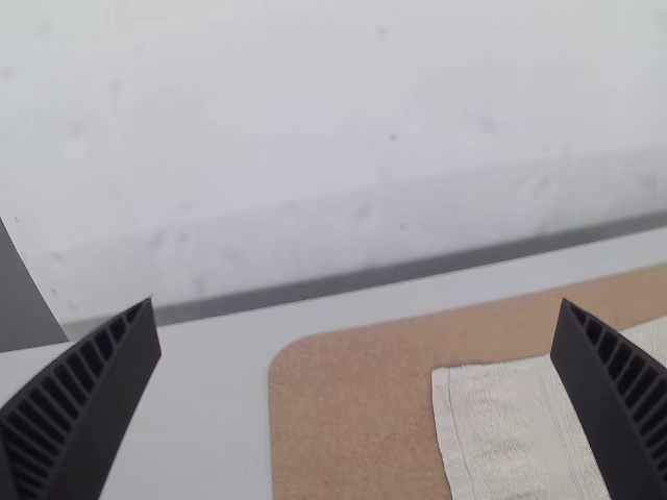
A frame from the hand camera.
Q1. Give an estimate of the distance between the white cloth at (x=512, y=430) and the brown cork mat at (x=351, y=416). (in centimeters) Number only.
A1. 11.5

